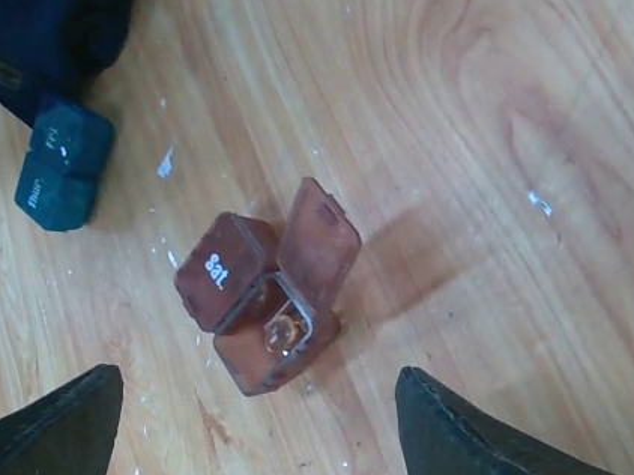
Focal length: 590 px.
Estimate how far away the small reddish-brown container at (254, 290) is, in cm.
20.5
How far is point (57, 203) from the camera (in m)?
0.271
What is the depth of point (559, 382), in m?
0.161
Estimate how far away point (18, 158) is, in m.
0.336
